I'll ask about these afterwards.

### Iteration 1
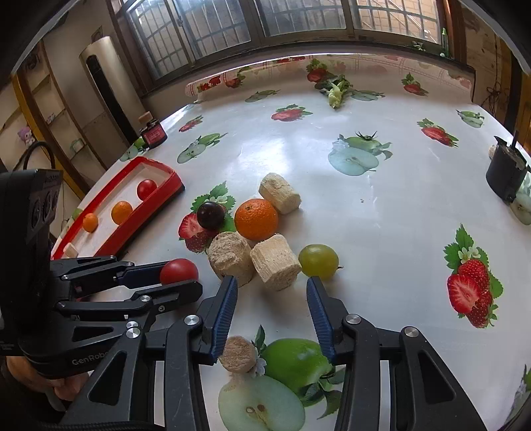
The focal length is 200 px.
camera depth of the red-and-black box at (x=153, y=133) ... 15.7 inches
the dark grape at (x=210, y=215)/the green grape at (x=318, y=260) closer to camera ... the green grape
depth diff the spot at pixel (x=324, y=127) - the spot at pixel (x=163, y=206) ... 1.4 inches

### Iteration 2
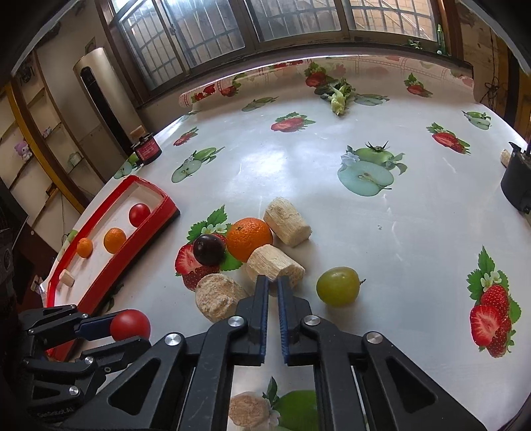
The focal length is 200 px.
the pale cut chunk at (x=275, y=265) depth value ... 5.0 inches
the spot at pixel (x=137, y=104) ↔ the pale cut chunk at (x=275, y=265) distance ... 92.6 inches
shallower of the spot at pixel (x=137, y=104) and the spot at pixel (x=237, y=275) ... the spot at pixel (x=237, y=275)
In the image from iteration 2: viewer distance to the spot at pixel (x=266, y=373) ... 4.3 inches
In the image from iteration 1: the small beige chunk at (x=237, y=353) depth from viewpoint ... 4.3 inches

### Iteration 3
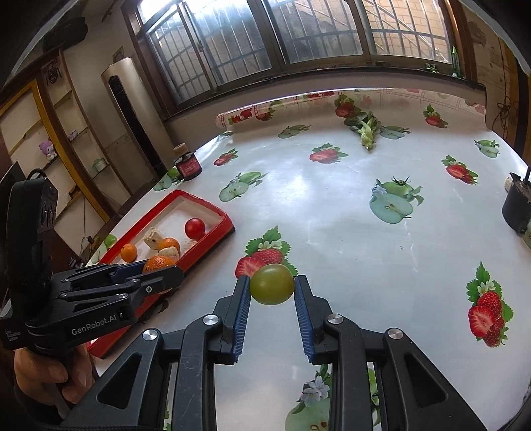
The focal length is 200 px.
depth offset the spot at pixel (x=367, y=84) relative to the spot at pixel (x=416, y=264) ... 28.5 inches
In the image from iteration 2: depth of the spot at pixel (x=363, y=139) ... 9.3 inches
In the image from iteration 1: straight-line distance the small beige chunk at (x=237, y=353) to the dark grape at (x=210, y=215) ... 4.9 inches
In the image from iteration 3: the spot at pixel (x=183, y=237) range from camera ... 12.2 inches
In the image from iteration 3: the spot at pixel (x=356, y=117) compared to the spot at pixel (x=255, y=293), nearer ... the spot at pixel (x=255, y=293)
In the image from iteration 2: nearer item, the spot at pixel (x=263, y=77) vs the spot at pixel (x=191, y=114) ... the spot at pixel (x=263, y=77)
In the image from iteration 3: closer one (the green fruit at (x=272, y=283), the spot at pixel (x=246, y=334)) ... the green fruit at (x=272, y=283)
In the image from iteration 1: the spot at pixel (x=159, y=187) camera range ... 8.7 inches
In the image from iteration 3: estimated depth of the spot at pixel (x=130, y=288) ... 4.5 inches
